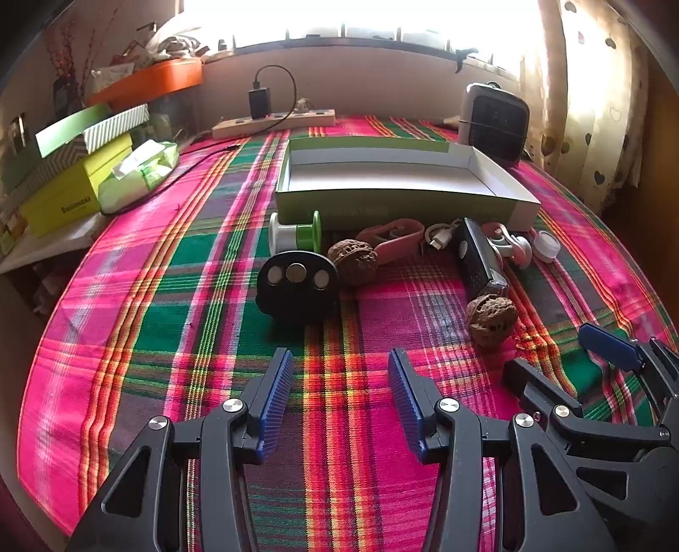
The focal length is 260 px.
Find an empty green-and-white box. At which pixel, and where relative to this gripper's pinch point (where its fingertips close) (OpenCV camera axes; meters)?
[395,178], offset (0.062, -0.153, 0.130)

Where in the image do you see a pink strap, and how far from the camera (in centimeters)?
[395,238], 17.4 centimeters

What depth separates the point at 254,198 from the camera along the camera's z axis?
0.236 m

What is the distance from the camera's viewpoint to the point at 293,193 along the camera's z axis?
16.8cm

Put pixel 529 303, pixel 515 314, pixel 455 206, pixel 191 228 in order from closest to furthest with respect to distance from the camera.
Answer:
pixel 515 314
pixel 529 303
pixel 455 206
pixel 191 228

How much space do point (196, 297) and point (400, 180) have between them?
0.227 m

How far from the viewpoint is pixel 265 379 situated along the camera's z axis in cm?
9.1

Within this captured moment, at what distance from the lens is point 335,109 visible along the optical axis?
539 millimetres

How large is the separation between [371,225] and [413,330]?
0.091 meters

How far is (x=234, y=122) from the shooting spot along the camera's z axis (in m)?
0.431

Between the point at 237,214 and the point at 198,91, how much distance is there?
0.552m

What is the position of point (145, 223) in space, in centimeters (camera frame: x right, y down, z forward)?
(-20.7, -6.9, 21.9)

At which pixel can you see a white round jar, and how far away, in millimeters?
(546, 246), 173 millimeters

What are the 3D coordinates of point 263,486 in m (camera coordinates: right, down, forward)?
(-0.032, 0.084, 0.084)

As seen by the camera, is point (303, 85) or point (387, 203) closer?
point (387, 203)

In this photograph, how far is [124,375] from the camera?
0.369 ft

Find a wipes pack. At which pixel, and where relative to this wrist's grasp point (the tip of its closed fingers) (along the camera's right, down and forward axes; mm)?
[140, 174], offset (-250, -179, 107)

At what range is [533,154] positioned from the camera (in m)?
0.466

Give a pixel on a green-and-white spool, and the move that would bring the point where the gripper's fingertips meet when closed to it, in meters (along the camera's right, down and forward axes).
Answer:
[295, 234], offset (-0.026, -0.069, 0.029)

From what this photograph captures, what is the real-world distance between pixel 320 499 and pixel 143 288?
182 mm

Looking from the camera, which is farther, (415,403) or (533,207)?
(533,207)

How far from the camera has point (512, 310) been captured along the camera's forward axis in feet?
0.378
